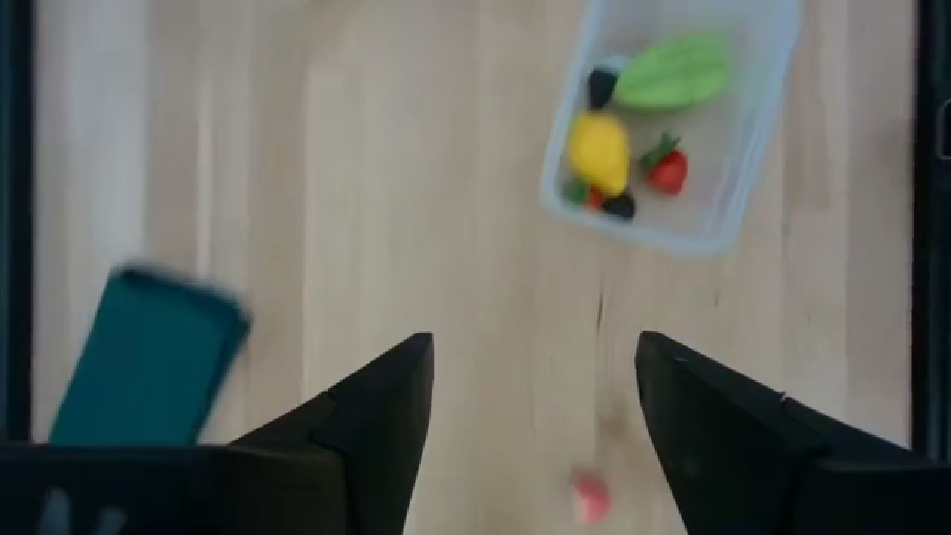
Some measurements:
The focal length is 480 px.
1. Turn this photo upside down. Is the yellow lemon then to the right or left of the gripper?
Left.
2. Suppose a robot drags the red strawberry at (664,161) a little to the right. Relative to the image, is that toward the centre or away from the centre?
Away from the centre.
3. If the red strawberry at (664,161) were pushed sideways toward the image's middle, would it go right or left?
Left.
